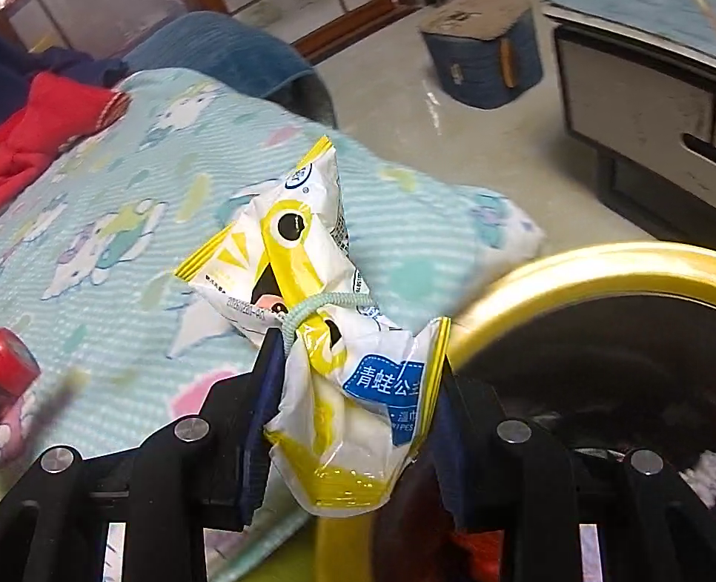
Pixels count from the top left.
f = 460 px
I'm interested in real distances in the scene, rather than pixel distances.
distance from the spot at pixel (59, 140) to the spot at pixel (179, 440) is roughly 24.6 inches
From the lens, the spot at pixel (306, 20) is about 70.6 inches away.
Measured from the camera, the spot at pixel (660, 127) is 21.5 inches away.
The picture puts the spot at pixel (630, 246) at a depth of 8.2 inches.
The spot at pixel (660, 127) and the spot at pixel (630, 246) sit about 20.2 inches from each other.
